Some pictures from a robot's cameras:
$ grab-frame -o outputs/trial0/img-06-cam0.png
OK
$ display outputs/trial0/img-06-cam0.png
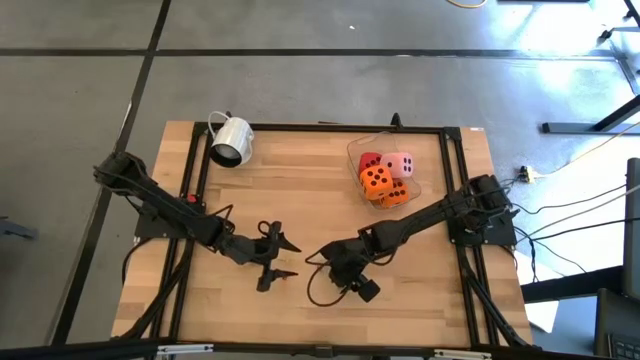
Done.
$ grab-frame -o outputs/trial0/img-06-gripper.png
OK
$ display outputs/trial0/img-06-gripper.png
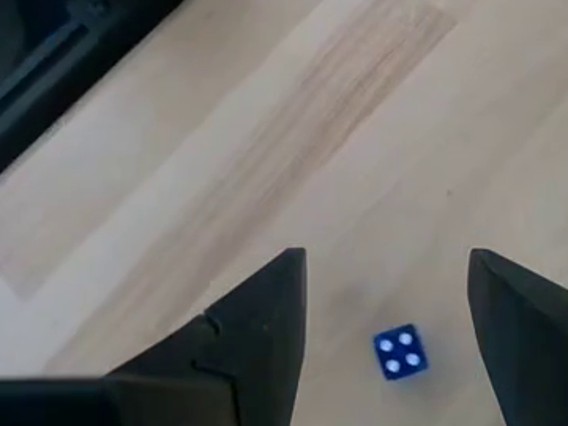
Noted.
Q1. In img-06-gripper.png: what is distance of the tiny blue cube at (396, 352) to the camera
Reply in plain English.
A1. The estimated depth of the tiny blue cube at (396, 352) from the camera is 14.8 centimeters.

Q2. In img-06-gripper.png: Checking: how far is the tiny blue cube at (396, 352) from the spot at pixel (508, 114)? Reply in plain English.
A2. The vector from the tiny blue cube at (396, 352) to the spot at pixel (508, 114) has a length of 9.0 centimeters.

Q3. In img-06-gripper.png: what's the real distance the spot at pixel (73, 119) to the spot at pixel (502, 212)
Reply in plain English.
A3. In the real scene, the spot at pixel (73, 119) and the spot at pixel (502, 212) are separated by 16.6 centimeters, point to point.

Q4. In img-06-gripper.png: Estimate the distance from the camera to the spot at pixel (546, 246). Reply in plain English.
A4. The range from the camera to the spot at pixel (546, 246) is 15.7 centimeters.

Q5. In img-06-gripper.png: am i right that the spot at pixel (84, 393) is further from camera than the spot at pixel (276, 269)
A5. No

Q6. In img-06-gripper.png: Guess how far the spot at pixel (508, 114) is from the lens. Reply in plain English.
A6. By my estimate, the spot at pixel (508, 114) is 17.0 centimeters from the camera.

